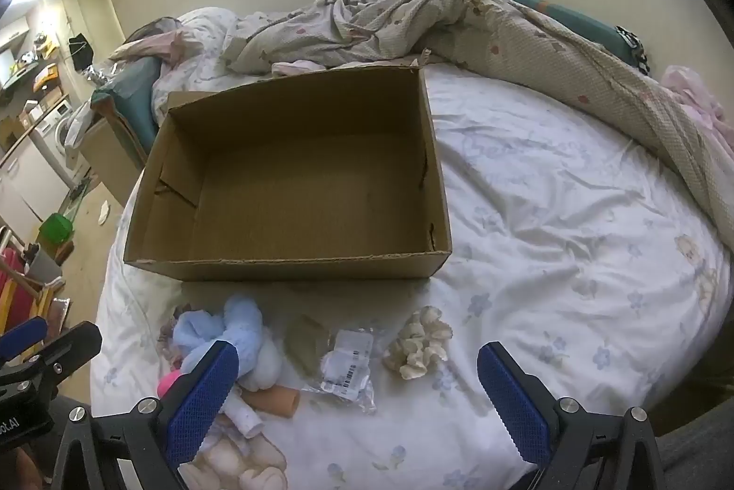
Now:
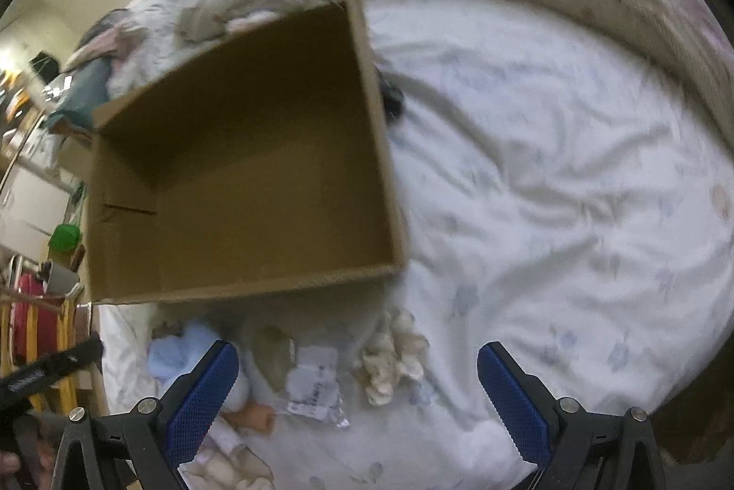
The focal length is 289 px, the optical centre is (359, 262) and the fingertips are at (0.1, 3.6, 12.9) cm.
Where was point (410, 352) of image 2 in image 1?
[437, 340]
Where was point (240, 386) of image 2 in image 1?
[275, 364]
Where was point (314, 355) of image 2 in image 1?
[352, 340]
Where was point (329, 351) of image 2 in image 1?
[366, 337]
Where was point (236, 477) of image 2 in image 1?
[242, 466]
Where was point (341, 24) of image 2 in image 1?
[406, 84]
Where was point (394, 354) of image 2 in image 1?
[424, 341]
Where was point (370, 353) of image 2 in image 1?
[405, 338]
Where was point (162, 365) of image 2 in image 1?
[191, 335]
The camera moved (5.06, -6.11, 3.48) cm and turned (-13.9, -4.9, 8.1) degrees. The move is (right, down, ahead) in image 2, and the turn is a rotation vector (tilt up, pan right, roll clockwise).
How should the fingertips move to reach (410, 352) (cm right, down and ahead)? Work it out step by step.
Match in image 1: (437, 340)
Lens distortion: small
With the camera's turn undone = (437, 340) rotated by (13.9, 4.9, -8.1) degrees = (467, 256)
Parallax in y = 256 - 352 = -96 px
Pixels from centre = 256 - 262 = -6 px
Depth = (focal length * move down - pixels from centre * move ahead) / parallax = (289 * (-6.11) - (-6) * 3.48) / (-96) = (-1765.79 - (-20.88)) / (-96) = -1744.91 / (-96) = 18.2 cm
Right of the camera ~ 3.4 cm
Down from the camera ~ 5.9 cm
Offset = (right, down, depth) - fingertips = (3.4, 5.9, 18.2) - (0.1, 3.6, 12.9) = (3.3, 2.3, 5.3) cm
Between the fingers? no
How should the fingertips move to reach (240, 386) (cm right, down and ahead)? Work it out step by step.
Match in image 1: (275, 364)
Lens distortion: too large to triangulate
Depth by eye ~ 19.0 cm
Right of the camera ~ -8.9 cm
Down from the camera ~ 9.3 cm
Offset = (right, down, depth) - fingertips = (-8.9, 9.3, 19.0) - (0.1, 3.6, 12.9) = (-9.0, 5.7, 6.1) cm
Between the fingers? no
